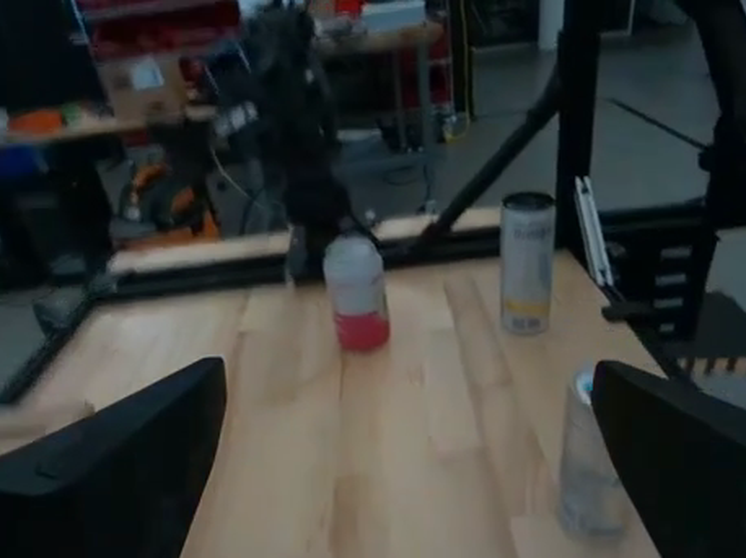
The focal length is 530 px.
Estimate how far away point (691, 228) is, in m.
0.775
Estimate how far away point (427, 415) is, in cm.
52.9
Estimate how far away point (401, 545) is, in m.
0.411
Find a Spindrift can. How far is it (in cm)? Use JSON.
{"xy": [528, 209], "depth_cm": 55.0}
